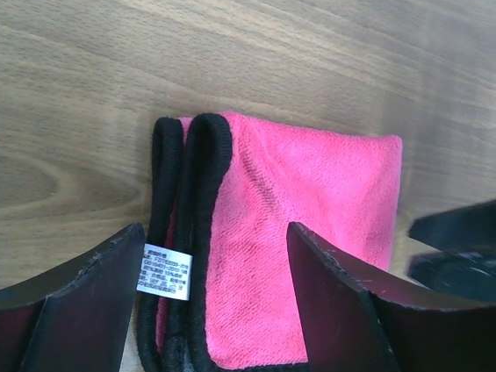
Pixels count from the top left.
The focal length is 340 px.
> Tell me if the fingertips are on the left or right side of the folded pink towel at x=303, y=206 as seen in the image.
Left
> Considering only the image, should the small white sewn-in label be slid left or right to align with the gripper?
Right
> Compared with the small white sewn-in label, is the folded pink towel at x=303, y=206 down or up in the picture?
Up
